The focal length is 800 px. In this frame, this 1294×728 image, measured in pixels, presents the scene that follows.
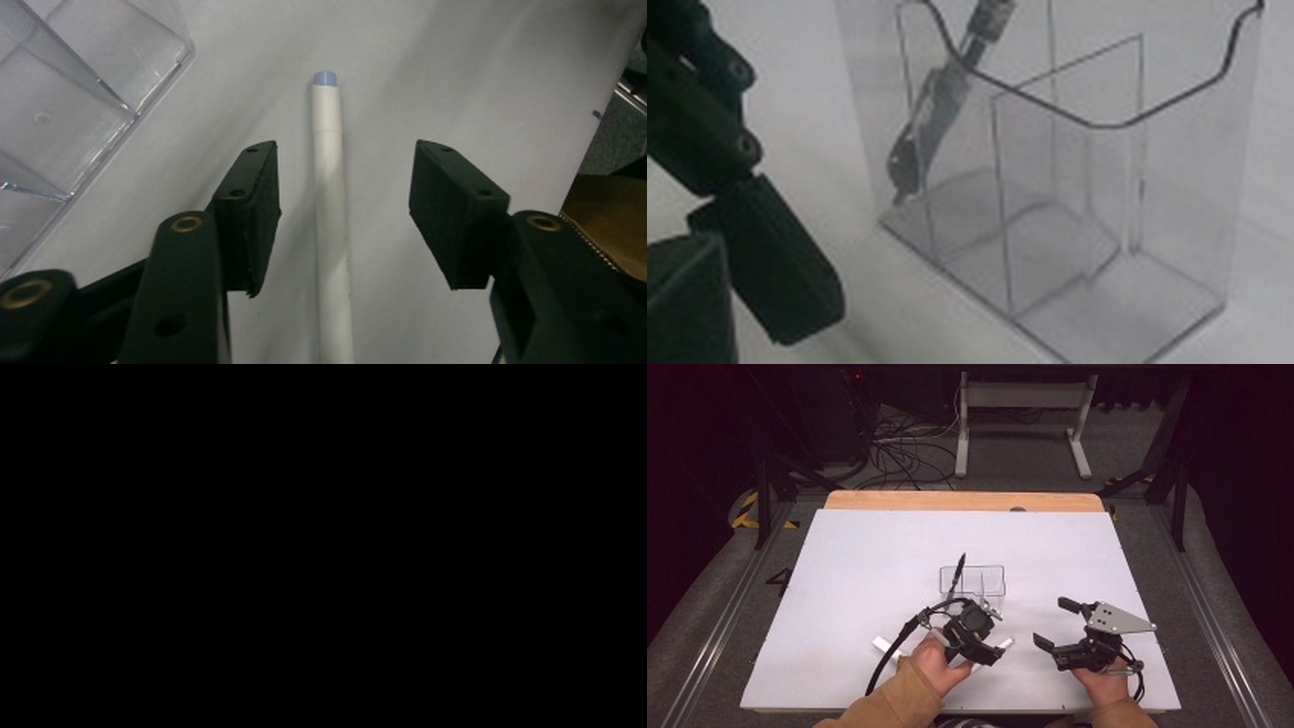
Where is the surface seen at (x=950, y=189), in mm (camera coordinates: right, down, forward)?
(-6, 3, 251)

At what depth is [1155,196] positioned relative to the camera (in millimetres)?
201

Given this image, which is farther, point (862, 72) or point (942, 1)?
point (862, 72)

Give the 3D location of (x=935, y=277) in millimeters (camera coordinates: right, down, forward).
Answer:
(-12, 34, 282)

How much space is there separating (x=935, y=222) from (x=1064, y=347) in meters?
0.062

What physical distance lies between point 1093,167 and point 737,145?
8.5 centimetres

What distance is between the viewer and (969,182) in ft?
0.786

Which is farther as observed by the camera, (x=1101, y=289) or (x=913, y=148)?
(x=913, y=148)

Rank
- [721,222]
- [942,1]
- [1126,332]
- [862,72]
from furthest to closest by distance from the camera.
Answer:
[862,72]
[942,1]
[1126,332]
[721,222]

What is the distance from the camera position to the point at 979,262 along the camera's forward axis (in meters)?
0.255

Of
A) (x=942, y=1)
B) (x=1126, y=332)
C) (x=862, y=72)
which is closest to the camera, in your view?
(x=1126, y=332)

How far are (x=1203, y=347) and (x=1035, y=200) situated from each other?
0.247 ft

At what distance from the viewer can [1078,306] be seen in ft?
0.723

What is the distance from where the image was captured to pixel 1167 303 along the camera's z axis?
8.95 inches

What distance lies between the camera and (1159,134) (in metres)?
0.191

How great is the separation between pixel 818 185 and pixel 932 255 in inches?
3.21

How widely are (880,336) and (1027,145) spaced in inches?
3.51

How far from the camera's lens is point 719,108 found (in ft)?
0.641

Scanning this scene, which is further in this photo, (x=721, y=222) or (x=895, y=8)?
(x=895, y=8)

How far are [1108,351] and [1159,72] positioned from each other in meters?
0.086

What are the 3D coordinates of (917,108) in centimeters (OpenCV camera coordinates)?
(-1.6, -2.2, 24.8)

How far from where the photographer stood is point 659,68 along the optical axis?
186 mm

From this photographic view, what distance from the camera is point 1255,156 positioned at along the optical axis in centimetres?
33.2
